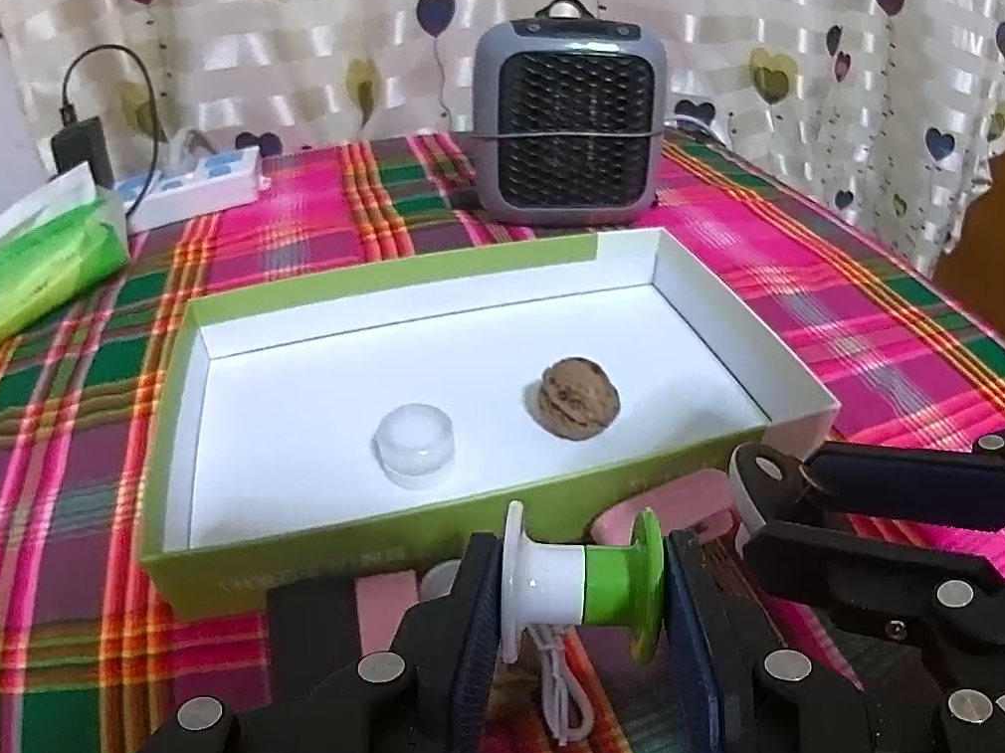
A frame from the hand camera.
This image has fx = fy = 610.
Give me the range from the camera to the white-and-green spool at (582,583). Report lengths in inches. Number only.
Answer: 4.5
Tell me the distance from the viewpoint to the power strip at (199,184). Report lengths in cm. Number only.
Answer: 37.8
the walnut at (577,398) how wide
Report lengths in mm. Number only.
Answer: 32
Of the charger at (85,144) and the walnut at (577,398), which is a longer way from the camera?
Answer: charger
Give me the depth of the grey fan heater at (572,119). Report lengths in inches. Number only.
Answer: 13.5
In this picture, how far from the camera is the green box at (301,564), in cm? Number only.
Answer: 15.8
